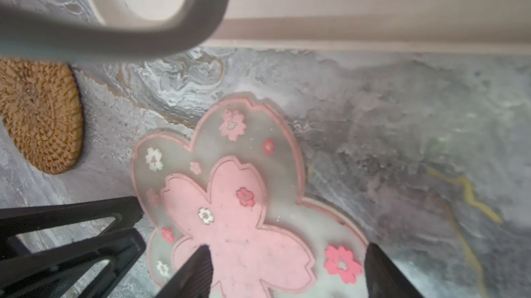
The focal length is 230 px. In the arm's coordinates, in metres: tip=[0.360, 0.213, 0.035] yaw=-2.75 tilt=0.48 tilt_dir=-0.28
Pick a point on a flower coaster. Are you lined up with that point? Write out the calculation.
Flower coaster: pixel (220, 188)
Going straight down, the gripper lands at: (299, 228)
Offset right in the image ≈ -0.047 m
Offset up in the image ≈ 0.013 m
Image right, in the arm's axes = (cos(yaw), sin(yaw)) = (cos(-2.75), sin(-2.75)) = (-0.924, -0.382)
Image up, in the arm's axes = (-sin(yaw), cos(yaw)) = (0.382, -0.924)
Move = offset right × image right + offset up × image up = -0.047 × (-0.924, -0.382) + 0.013 × (0.382, -0.924) = (0.048, 0.006) m
New position = tip + move = (0.360, 0.213) + (0.048, 0.006) = (0.408, 0.219) m
Length of the move = √(0.048² + 0.006²) = 0.048 m
Lined up (within 0.02 m)? 0.048 ≥ 0.02, so no
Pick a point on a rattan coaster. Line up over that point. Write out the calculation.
Rattan coaster: pixel (37, 92)
Going straight down, the gripper lands at: (299, 228)
Offset right in the image ≈ -0.204 m
Offset up in the image ≈ 0.062 m
Image right, in the arm's axes = (cos(yaw), sin(yaw)) = (cos(-2.75), sin(-2.75)) = (-0.924, -0.382)
Image up, in the arm's axes = (-sin(yaw), cos(yaw)) = (0.382, -0.924)
Move = offset right × image right + offset up × image up = -0.204 × (-0.924, -0.382) + 0.062 × (0.382, -0.924) = (0.212, 0.021) m
New position = tip + move = (0.360, 0.213) + (0.212, 0.021) = (0.572, 0.234) m
Length of the move = √(0.212² + 0.021²) = 0.213 m
Already lined up (within 0.02 m)? 0.213 ≥ 0.02, so no
